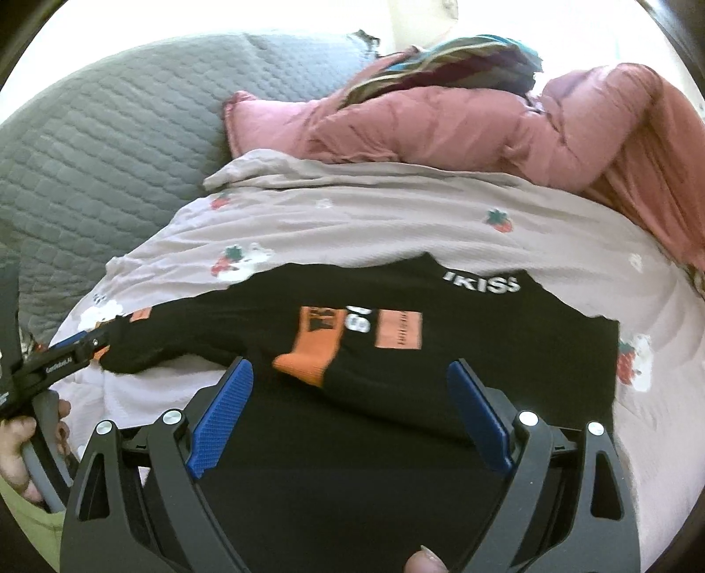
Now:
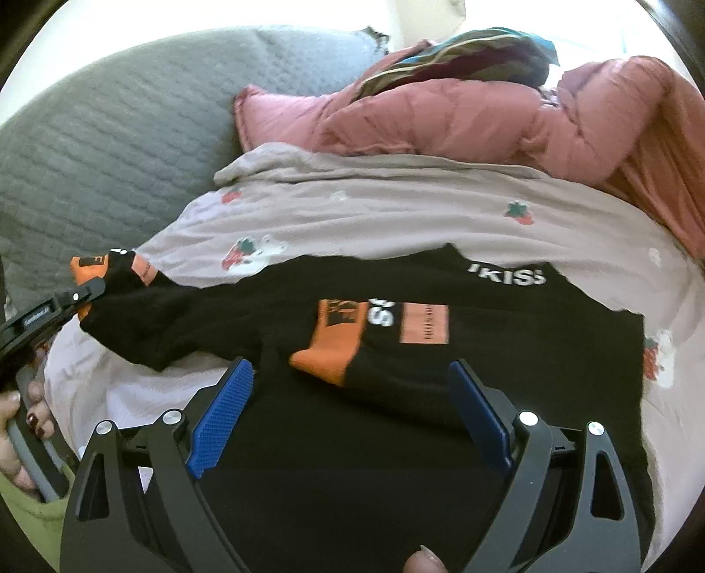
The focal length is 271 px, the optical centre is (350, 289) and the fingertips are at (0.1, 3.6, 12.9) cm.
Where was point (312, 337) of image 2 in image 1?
[293, 342]
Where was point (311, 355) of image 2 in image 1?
[292, 358]
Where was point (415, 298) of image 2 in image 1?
[390, 305]
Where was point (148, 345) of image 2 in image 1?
[140, 347]
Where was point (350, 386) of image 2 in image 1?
[330, 389]
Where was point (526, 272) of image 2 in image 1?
[500, 280]
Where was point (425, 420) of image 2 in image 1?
[397, 420]
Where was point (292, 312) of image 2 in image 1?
[276, 318]
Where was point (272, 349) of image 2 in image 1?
[257, 352]
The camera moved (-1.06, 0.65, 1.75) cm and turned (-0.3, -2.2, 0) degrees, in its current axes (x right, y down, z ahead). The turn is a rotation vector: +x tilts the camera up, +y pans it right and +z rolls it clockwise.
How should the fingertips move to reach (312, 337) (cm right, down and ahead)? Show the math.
In image 1: (293, 342)
Lens distortion: small
With the camera's turn undone = (293, 342) rotated by (0.3, 2.2, 0) degrees = (304, 340)
Disparity in x = 304 - 312 = -8 px, too small to triangulate
Estimated depth ≈ 24.9 cm
Right of the camera = (x - centre x) × depth / focal length = (312 - 350) × 24.9 / 271 = -3.5 cm
Down from the camera = (y - centre y) × depth / focal length = (337 - 289) × 24.9 / 271 = 4.4 cm
From the fingertips = (right, down, depth) - fingertips = (-3.5, 4.4, 24.9) - (0.1, 3.6, 12.9) = (-3.6, 0.8, 12.0) cm
Between the fingers? no
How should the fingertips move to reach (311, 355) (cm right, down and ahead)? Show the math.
In image 1: (292, 358)
Lens distortion: small
With the camera's turn undone = (292, 358) rotated by (0.3, 2.2, 0) degrees = (303, 356)
Disparity in x = 303 - 311 = -8 px, too small to triangulate
Estimated depth ≈ 21.7 cm
Right of the camera = (x - centre x) × depth / focal length = (311 - 350) × 21.7 / 271 = -3.1 cm
Down from the camera = (y - centre y) × depth / focal length = (355 - 289) × 21.7 / 271 = 5.3 cm
From the fingertips = (right, down, depth) - fingertips = (-3.1, 5.3, 21.7) - (0.1, 3.6, 12.9) = (-3.2, 1.7, 8.8) cm
Between the fingers? no
